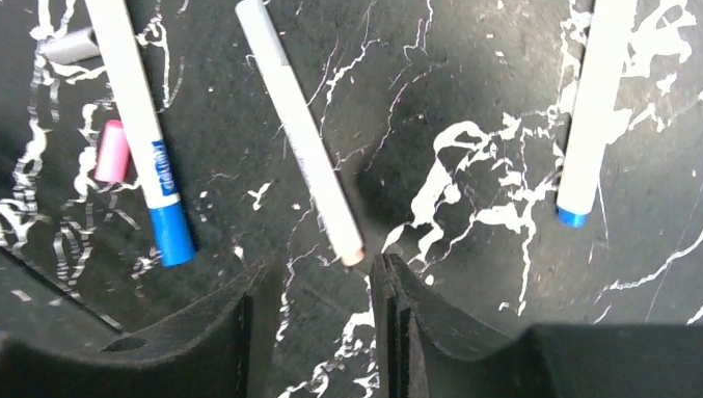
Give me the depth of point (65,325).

around 288 mm

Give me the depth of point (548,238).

around 191 mm

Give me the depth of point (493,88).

around 180 mm

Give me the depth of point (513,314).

around 204 mm

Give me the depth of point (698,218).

around 174 mm

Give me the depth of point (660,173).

around 173 mm

